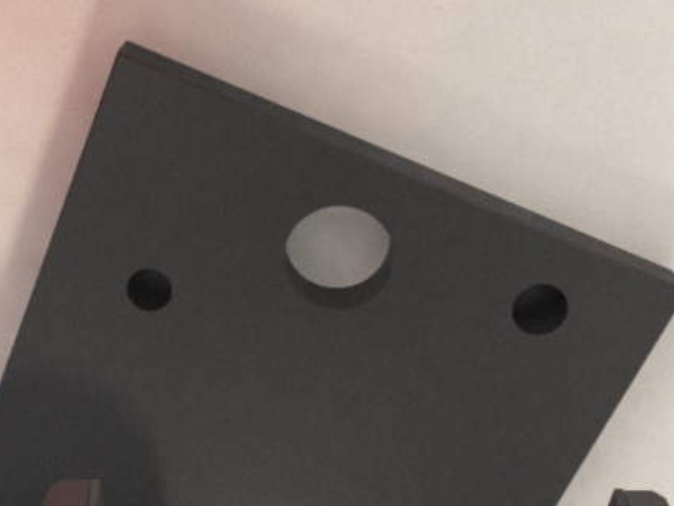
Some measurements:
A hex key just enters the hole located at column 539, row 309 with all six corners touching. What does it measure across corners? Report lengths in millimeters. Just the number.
9
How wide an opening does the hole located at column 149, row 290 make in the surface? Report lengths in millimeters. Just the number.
8
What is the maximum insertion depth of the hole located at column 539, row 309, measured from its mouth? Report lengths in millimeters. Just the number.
8
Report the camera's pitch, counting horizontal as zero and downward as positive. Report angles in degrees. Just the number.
70
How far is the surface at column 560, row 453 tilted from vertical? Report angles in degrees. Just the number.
90
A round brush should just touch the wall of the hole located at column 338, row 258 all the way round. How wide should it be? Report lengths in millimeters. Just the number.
18
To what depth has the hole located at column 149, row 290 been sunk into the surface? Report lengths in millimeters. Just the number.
7
